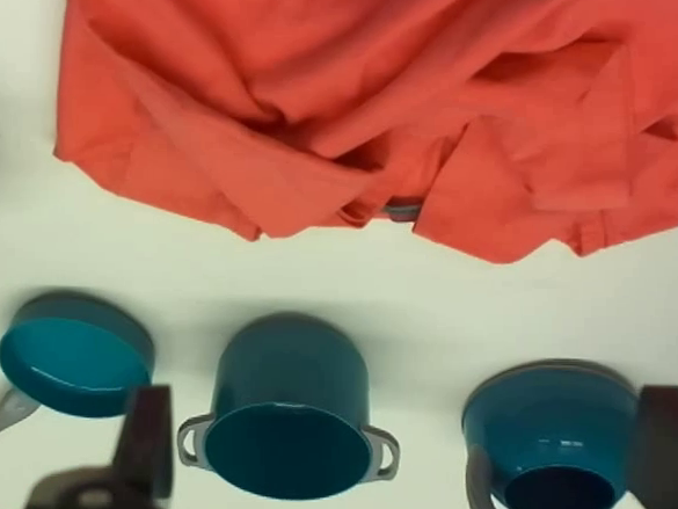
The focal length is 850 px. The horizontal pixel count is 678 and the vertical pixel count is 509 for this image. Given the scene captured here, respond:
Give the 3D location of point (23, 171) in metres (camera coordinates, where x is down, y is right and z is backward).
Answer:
(-0.052, -0.193, -0.506)

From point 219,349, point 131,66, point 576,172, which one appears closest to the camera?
point 131,66

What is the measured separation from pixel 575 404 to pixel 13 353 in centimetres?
39.9

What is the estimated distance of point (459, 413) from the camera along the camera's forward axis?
656 mm

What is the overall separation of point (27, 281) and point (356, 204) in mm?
239

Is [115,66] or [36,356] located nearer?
[115,66]

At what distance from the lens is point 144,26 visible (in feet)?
1.393

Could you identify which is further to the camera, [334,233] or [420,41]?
[334,233]

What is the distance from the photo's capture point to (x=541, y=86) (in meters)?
0.446

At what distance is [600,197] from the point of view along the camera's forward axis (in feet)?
1.577

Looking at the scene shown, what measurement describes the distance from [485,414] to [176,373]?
0.228 m

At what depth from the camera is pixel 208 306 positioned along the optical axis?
0.584 metres

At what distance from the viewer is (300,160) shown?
455 mm

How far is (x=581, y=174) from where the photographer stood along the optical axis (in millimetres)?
474

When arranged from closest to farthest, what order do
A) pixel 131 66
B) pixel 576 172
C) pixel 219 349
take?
pixel 131 66 < pixel 576 172 < pixel 219 349

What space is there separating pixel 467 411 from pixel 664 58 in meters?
0.303

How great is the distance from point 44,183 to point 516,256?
289mm

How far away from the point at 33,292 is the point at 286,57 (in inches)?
10.50

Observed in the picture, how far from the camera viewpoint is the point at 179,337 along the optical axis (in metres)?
0.607

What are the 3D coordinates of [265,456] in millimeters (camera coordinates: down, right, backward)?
(146, -53, -606)

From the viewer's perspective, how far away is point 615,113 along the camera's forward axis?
17.71 inches

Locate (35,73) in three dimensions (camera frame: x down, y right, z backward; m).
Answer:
(-0.100, -0.168, -0.460)
